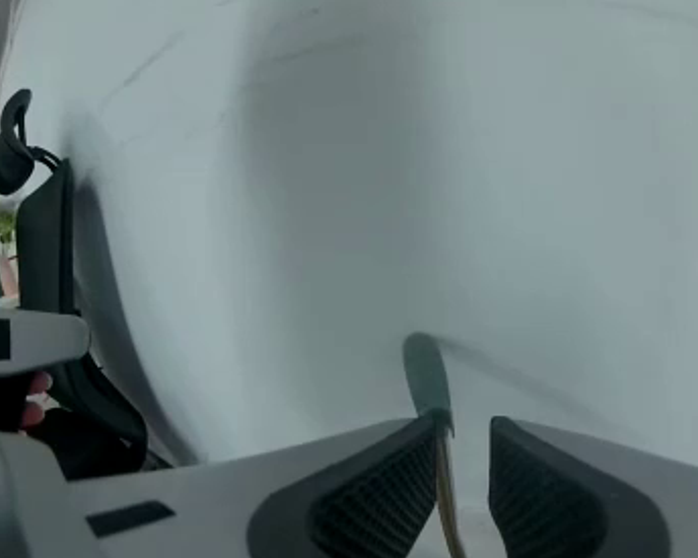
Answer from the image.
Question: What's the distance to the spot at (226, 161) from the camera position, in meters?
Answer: Around 0.354 m

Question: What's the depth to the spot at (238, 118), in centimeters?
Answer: Around 32.6 cm

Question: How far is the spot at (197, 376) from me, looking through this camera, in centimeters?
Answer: Around 56.8 cm

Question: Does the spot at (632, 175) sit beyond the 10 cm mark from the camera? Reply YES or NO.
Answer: YES

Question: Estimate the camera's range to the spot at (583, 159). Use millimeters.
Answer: Around 164 mm

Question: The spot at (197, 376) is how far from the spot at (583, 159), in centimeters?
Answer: Around 65.1 cm

